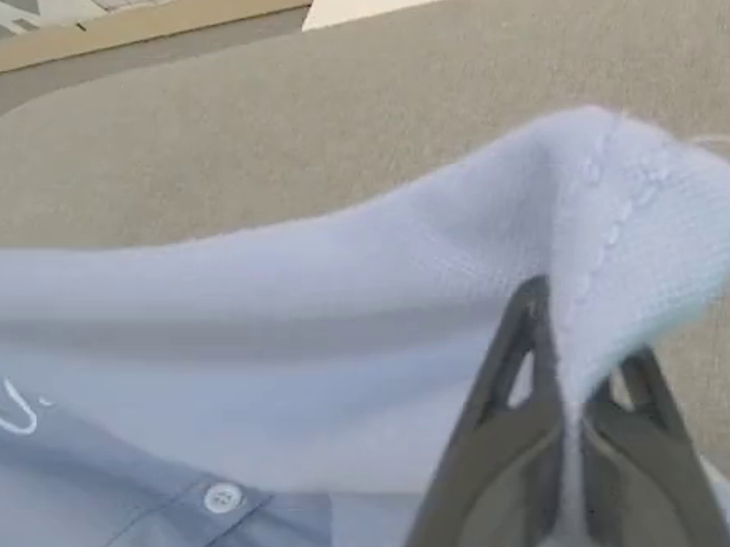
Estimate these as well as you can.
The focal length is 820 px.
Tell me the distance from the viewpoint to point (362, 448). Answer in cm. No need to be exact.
17
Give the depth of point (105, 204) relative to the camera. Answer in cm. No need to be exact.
57
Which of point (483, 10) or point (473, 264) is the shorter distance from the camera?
point (473, 264)
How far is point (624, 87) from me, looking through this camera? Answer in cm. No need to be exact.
37
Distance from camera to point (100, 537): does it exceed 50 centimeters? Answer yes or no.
no
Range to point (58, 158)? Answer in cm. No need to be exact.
66
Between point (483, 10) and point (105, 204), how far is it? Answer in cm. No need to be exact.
28
